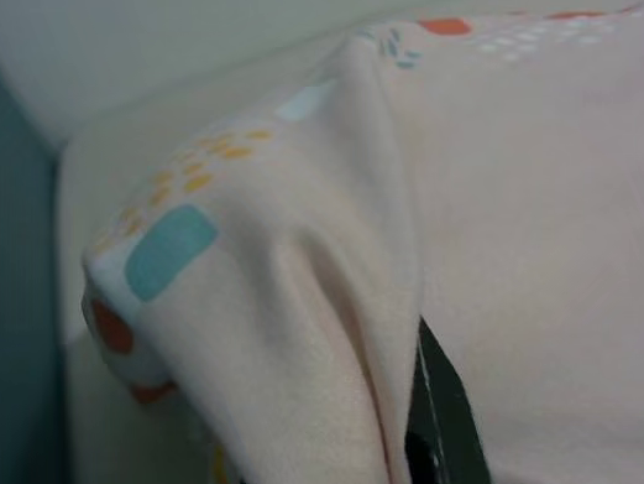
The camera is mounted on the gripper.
Comparing how far the spot at [224, 363] and the spot at [455, 285] are from the camera, the farther is the spot at [455, 285].
Of the spot at [640, 327] and the spot at [545, 22], nearest the camera position is the spot at [640, 327].
The distance from the camera to the spot at [606, 139] is 15.3 cm.
The spot at [300, 423] has a depth from the camera of 6.4 cm.
The distance from the spot at [224, 363] to the spot at [606, 139] is 13.7 cm.
A string stretched from the spot at [640, 327] to the spot at [455, 285] would measure 4.2 cm.
The image puts the spot at [234, 292] at a depth of 7.7 cm.
The segment joining the spot at [234, 292] and the spot at [300, 423] has a length of 2.2 cm.
